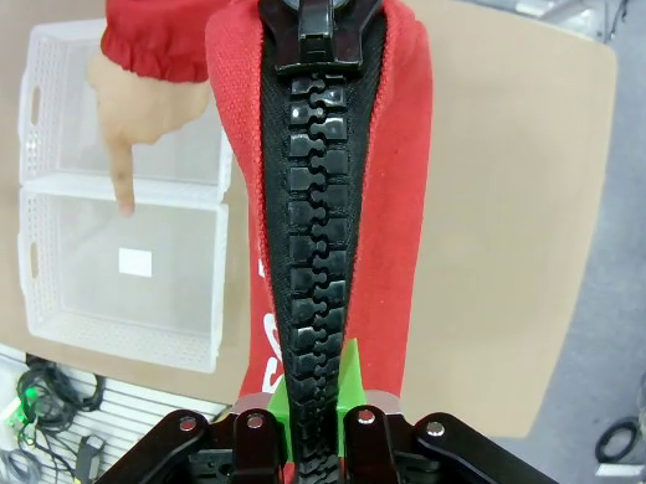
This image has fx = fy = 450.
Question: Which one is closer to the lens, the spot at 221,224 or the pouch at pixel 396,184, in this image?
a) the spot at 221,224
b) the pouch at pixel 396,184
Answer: b

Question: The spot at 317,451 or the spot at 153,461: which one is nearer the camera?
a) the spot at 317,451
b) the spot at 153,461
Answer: b

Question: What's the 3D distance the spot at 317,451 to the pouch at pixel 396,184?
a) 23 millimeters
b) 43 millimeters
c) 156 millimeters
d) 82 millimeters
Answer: d

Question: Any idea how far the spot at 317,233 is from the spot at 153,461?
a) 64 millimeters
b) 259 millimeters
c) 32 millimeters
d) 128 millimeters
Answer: a

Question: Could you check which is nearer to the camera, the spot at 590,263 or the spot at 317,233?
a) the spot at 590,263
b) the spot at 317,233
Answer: b

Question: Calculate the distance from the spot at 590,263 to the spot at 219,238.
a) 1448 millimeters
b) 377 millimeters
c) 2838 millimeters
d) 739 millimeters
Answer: a

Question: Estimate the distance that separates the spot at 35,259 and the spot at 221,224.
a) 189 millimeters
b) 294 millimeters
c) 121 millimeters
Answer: b

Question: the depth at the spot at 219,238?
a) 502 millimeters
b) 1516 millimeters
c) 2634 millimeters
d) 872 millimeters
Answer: a

